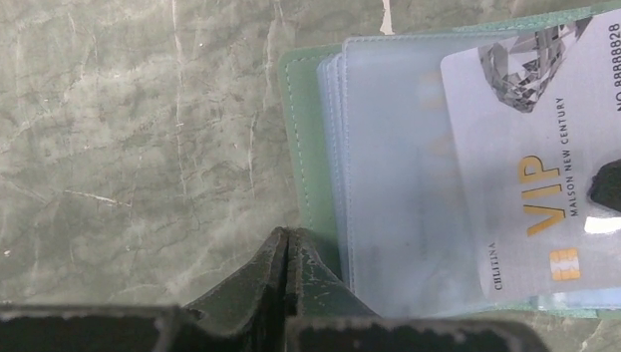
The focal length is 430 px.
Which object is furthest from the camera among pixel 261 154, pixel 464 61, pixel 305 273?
pixel 261 154

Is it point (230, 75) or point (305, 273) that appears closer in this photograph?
point (305, 273)

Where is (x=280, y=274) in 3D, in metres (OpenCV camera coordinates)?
(-0.007, 0.023, 0.101)

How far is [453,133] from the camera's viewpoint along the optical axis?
0.425 ft

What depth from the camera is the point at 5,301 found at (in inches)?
5.89

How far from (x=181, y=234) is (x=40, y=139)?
0.06m

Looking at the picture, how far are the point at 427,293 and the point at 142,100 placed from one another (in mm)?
113

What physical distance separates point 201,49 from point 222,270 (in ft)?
0.25

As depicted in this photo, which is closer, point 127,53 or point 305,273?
point 305,273

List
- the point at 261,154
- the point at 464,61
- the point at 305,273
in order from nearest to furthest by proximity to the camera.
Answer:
the point at 305,273, the point at 464,61, the point at 261,154

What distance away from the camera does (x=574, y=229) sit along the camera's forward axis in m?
0.13

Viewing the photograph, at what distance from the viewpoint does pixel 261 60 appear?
0.457 ft

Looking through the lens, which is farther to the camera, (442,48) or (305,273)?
(442,48)

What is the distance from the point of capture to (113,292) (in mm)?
152

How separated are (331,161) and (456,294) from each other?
0.199ft

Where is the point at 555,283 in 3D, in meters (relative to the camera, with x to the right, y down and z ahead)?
(0.080, 0.035, 0.138)

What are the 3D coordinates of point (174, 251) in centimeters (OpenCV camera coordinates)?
(-4.8, 2.7, 15.0)

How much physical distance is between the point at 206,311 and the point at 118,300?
9.4 cm

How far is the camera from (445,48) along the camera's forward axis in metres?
0.12

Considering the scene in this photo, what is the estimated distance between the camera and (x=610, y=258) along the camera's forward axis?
0.441 feet

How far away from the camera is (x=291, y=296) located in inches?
3.44

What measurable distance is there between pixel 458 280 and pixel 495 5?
0.09 metres

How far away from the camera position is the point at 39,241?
0.479 feet
